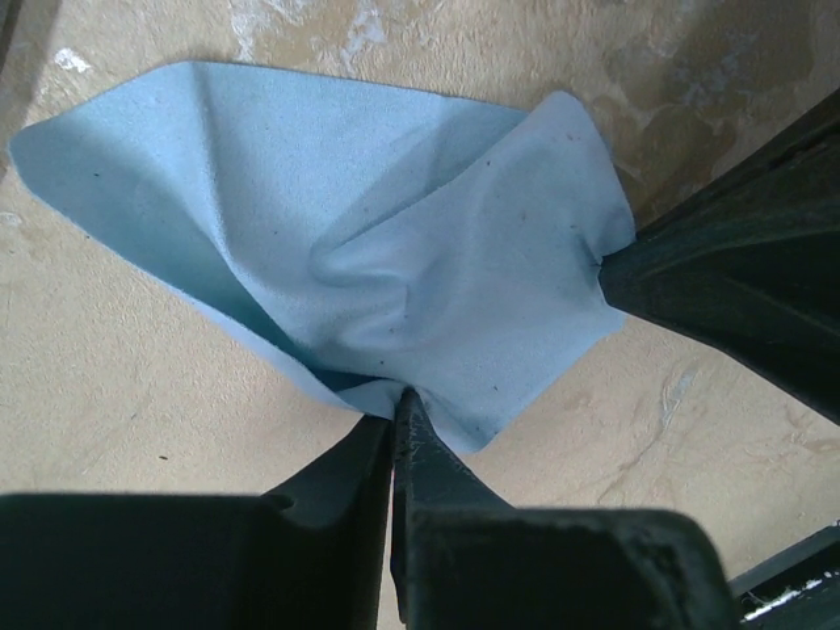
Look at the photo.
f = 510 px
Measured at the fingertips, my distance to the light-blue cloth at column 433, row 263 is 5.1 centimeters.
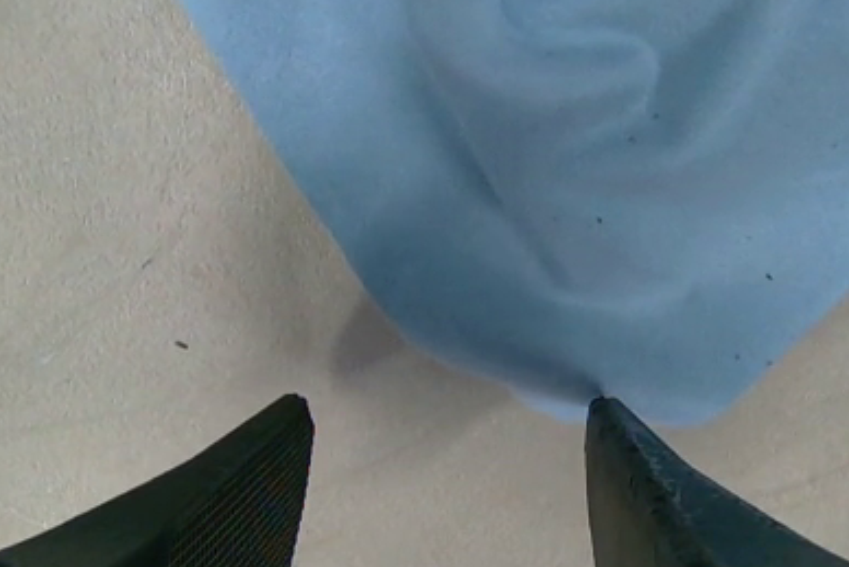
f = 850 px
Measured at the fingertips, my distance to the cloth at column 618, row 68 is 6.5 centimeters.
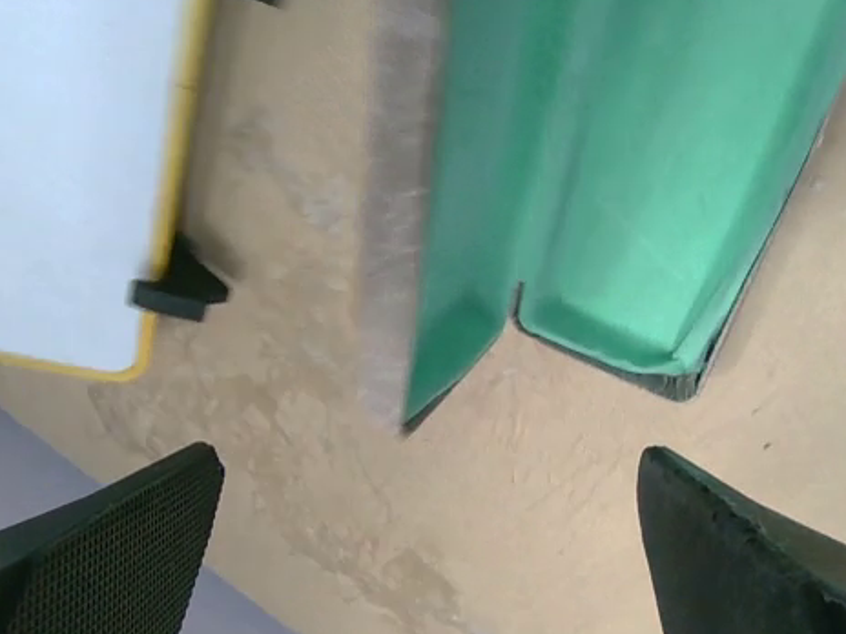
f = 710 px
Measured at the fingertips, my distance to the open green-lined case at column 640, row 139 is 11.4 centimeters.
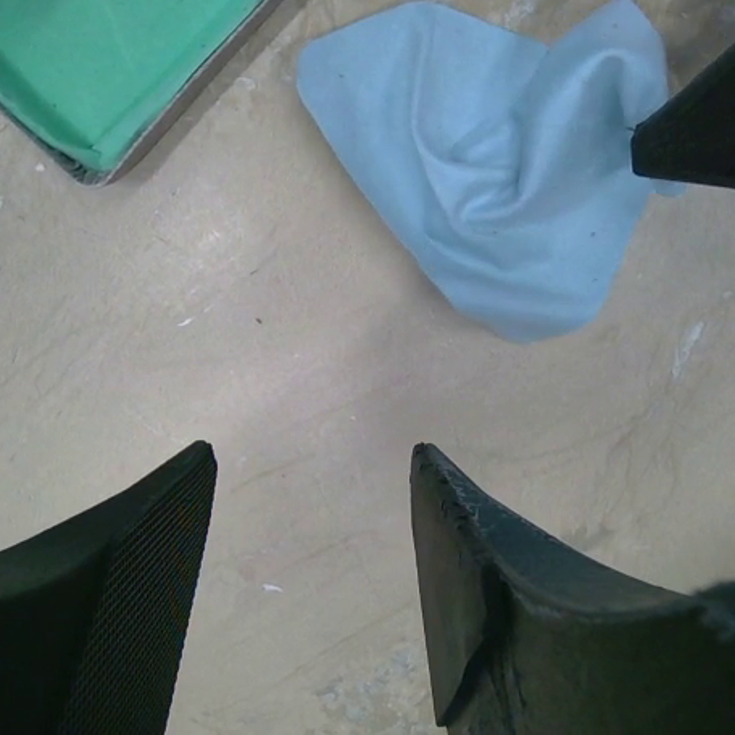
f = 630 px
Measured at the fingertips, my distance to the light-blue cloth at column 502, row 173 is 11.2 centimeters.
